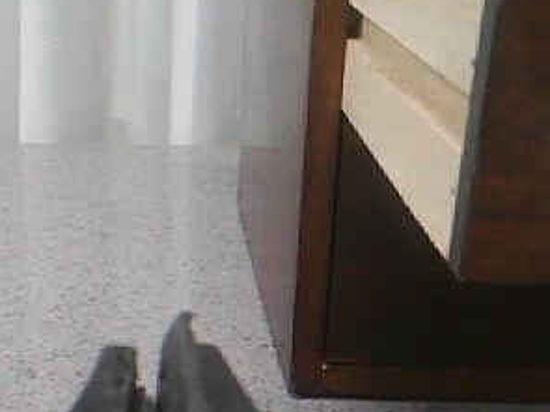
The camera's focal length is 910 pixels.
Which is at a greater distance from the camera, the surface at column 265, row 336 or the surface at column 304, row 239? Use a full sentence.
Answer: When the surface at column 265, row 336 and the surface at column 304, row 239 are compared by camera distance, the farther is the surface at column 265, row 336.
Measure the surface at column 265, row 336 to the surface at column 56, row 241, straight line. Report lengths in centimeters. Reply in plain English.
Answer: Straight-line distance, the surface at column 265, row 336 to the surface at column 56, row 241: 17 centimetres.
Checking: how far is the surface at column 47, row 345 from my camera right now? Report lengths in centimeters. Use a full sentence.
Answer: The camera is separated from the surface at column 47, row 345 by 39 centimetres.
Which of the surface at column 56, row 241 and the surface at column 347, row 101 is at the greater distance from the camera? Use a full sentence.
Answer: Between the surface at column 56, row 241 and the surface at column 347, row 101, the greater distance from the camera belongs to the surface at column 56, row 241.
Identify the one closer to the camera: the surface at column 467, row 233 or the surface at column 56, row 375. Use a full sentence.
Answer: Of the two, the surface at column 467, row 233 and the surface at column 56, row 375, the one nearest the camera is the surface at column 467, row 233.
How distant is the surface at column 347, row 101 from the surface at column 56, row 375? Report lengths in centimeters. Use a full sentence.
Answer: In the real scene, the surface at column 56, row 375 and the surface at column 347, row 101 are separated by 16 centimetres, point to point.
Between the surface at column 304, row 239 and the surface at column 467, row 233, what's the distance? Report lengths in centimeters. Use a full sentence.
Answer: The segment joining the surface at column 304, row 239 and the surface at column 467, row 233 has a length of 16 centimetres.
